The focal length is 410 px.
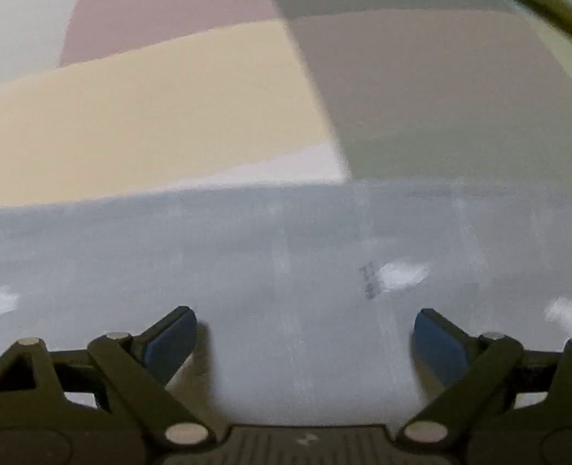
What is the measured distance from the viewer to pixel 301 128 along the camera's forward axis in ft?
0.69

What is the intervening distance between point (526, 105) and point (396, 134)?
0.11 metres

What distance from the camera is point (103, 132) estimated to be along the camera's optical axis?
206 mm

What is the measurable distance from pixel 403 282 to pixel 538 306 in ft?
0.23

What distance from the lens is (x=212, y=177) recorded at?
193mm

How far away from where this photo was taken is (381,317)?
162 mm

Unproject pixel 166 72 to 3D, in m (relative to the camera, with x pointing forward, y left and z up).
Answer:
(0.231, 0.075, 0.097)

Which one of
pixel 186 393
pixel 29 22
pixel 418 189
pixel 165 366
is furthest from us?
pixel 29 22

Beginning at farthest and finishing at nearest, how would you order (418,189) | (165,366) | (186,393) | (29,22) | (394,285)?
(29,22) → (418,189) → (394,285) → (186,393) → (165,366)

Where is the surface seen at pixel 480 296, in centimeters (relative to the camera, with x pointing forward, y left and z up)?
(16.6, -8.6, -3.0)

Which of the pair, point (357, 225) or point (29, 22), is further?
point (29, 22)

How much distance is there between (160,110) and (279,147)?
7.3 cm

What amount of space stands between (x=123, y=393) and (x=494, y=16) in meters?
0.38

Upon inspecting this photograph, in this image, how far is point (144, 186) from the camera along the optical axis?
189 mm

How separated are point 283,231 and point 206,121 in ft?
0.26

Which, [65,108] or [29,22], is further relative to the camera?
[29,22]

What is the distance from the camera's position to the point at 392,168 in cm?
20.0

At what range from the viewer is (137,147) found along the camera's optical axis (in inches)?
7.94

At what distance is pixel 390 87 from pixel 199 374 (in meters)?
0.19

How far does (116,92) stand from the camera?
222 millimetres

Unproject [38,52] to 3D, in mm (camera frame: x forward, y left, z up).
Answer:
(246, 191, 134)

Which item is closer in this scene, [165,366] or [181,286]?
[165,366]

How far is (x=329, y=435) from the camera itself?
0.06 m
